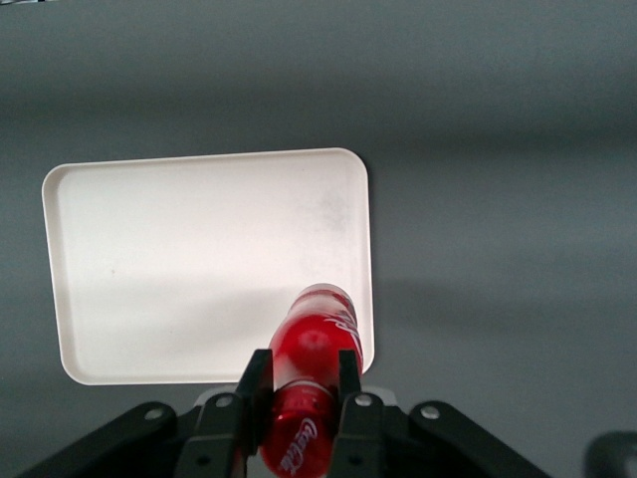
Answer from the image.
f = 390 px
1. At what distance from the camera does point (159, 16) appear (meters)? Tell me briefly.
I'd say 0.430 m.
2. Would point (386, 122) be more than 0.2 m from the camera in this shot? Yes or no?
yes
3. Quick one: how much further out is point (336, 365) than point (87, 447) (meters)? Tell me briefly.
0.082 m, approximately.
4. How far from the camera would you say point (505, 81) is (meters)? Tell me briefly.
Its depth is about 0.420 m.
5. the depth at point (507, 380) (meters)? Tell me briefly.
The camera is 0.450 m from point (507, 380).
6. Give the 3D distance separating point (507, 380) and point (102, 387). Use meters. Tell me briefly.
I'd say 0.493 m.
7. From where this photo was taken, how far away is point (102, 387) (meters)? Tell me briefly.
That's 0.473 m.
